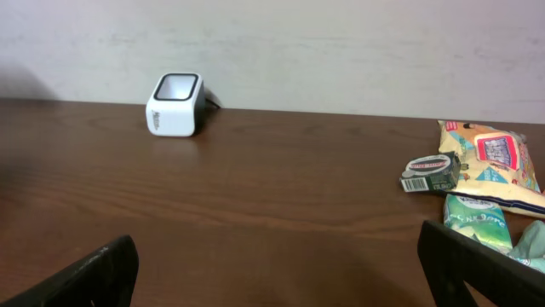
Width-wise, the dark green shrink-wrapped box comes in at 2 inches.
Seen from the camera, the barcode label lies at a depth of 14 inches.
